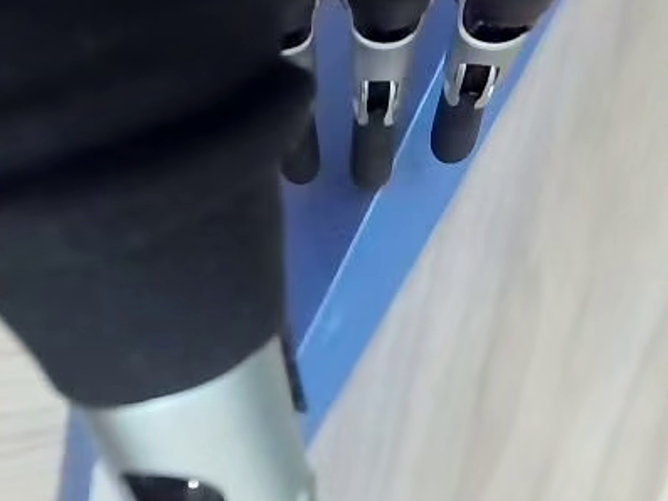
Query: Is distance camera to the surface at (409, 174) smaller than 72 millimeters?
Result: No
Query: How far is the surface at (387, 424) from where the picture was taken? Use millimetres. No need to be exact.
Result: 176
Query: What's the camera depth reading for the surface at (402, 96)? Use millimetres. No need to be exact.
Result: 134
